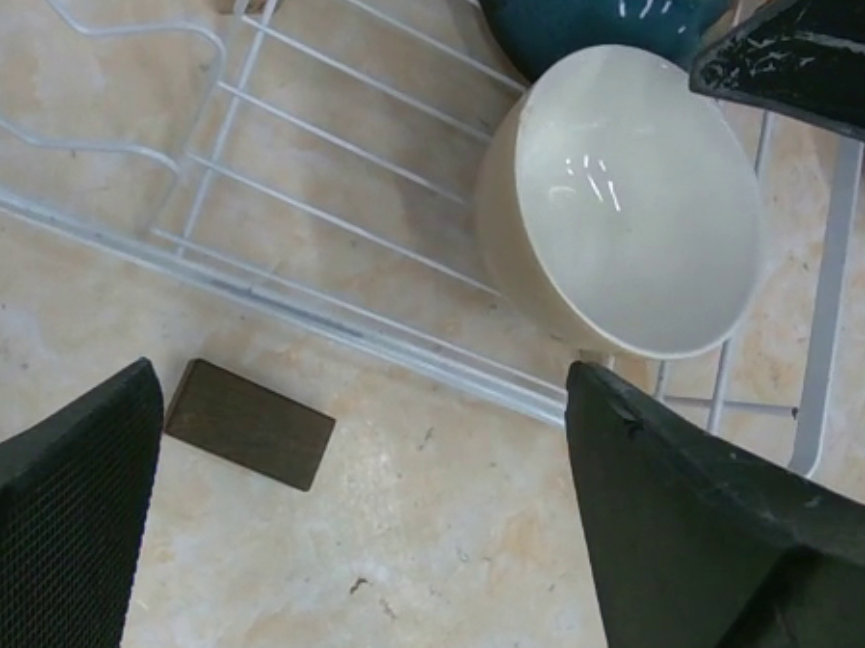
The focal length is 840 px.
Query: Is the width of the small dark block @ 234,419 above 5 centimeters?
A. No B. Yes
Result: A.
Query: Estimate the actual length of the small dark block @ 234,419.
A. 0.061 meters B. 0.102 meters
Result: A.
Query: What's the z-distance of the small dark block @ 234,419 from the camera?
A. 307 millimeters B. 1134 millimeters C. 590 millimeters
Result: A.
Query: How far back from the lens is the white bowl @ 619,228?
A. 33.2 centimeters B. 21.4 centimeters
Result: A.
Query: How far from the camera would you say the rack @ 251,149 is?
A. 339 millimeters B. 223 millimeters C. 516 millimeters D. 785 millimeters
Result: A.
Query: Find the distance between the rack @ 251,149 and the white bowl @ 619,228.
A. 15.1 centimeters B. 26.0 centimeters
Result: A.
